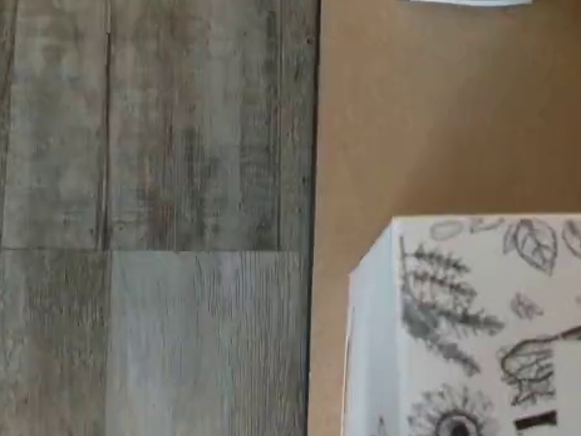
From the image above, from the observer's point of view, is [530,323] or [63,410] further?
[63,410]

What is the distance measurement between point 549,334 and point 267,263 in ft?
0.872

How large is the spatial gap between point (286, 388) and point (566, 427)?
0.866 ft

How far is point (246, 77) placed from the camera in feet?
1.290

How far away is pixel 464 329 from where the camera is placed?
0.122m

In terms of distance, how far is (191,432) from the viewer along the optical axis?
1.213ft

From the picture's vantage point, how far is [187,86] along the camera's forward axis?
39.3 cm

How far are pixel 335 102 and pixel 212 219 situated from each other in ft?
0.335

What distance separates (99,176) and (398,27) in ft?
0.551

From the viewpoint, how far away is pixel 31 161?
38.8 centimetres

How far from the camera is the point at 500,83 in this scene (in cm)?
31.2

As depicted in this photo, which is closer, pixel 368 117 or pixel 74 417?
pixel 368 117

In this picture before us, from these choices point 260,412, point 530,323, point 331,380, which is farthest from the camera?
point 260,412

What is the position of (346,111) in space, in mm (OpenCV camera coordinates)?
(24, -44, 314)

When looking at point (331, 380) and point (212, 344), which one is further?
point (212, 344)

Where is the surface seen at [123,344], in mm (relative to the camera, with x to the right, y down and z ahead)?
(-81, 62, 376)

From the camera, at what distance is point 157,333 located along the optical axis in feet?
1.235

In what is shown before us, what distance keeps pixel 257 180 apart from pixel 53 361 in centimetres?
13.1

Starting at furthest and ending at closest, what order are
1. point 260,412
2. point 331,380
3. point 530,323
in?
point 260,412
point 331,380
point 530,323

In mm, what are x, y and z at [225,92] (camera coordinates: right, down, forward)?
(-33, -64, 392)

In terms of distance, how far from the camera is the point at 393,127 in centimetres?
31.2

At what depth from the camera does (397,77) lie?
12.39 inches

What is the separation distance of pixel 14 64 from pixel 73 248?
3.87 inches
